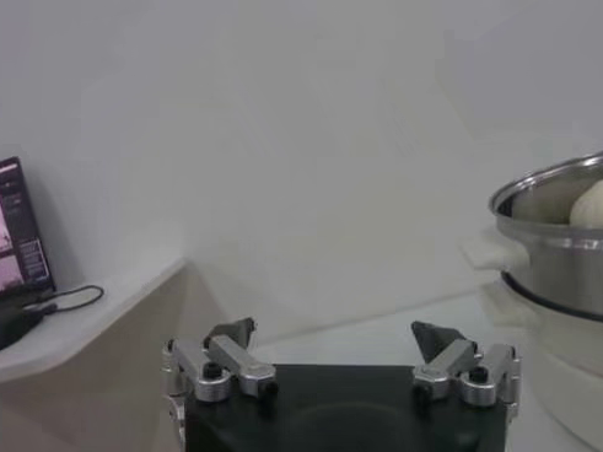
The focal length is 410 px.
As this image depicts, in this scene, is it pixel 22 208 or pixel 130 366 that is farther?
pixel 130 366

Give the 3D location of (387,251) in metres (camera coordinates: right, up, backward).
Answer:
(0.152, -0.044, -0.709)

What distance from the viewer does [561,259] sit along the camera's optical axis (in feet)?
0.986

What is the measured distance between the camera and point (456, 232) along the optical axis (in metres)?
0.684

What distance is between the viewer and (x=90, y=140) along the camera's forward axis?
752 millimetres

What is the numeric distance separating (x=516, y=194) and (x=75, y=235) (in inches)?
30.07

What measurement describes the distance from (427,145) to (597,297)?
421 mm

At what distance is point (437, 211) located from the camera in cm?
68.3

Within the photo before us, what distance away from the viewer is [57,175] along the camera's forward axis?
77.4 cm

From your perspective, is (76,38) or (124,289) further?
(76,38)

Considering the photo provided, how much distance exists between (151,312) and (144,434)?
0.278m

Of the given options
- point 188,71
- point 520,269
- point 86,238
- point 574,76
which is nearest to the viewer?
point 520,269

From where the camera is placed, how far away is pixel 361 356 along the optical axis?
24.42 inches

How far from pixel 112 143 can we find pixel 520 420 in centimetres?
75.3

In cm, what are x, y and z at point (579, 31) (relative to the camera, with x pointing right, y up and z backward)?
(41.5, 29.1, -58.1)

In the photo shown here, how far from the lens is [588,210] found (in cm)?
41.4

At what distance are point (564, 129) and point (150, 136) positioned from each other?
2.282 ft

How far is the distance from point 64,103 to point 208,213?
32.5cm

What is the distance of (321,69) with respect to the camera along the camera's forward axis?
66.6cm

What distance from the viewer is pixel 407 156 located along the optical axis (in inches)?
26.50

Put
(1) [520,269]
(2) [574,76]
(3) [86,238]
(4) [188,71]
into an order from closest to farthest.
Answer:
(1) [520,269] → (2) [574,76] → (4) [188,71] → (3) [86,238]

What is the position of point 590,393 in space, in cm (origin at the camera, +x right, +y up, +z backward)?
(24.4, -14.2, -32.8)
